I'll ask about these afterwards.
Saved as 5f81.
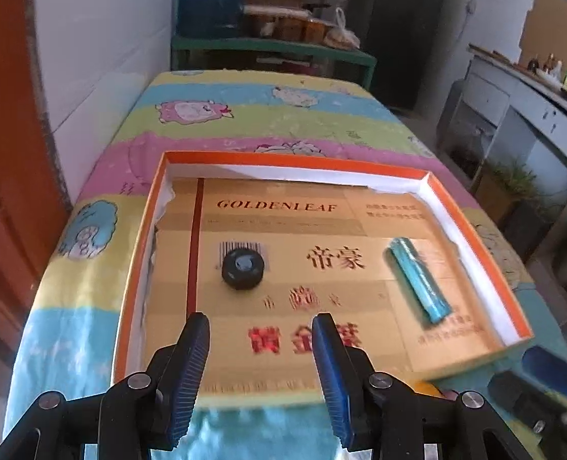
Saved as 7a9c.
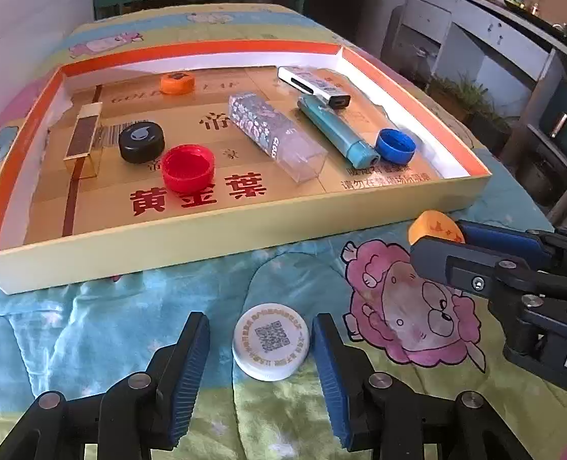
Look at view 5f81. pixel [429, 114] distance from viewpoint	223 cm
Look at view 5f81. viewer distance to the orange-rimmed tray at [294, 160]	32 cm
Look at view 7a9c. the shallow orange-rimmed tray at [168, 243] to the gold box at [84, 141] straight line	10 cm
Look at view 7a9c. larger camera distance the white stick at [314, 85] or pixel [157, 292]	The white stick at [314, 85]
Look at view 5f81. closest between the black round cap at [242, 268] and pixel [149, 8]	The black round cap at [242, 268]
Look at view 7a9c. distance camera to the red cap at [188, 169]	17 cm
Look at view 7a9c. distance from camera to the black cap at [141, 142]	17 cm
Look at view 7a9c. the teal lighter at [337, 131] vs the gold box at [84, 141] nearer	The gold box
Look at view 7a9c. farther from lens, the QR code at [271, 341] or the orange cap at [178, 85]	The orange cap
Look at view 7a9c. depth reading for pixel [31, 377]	9 cm
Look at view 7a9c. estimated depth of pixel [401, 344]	13 cm
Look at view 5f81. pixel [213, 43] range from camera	98 cm
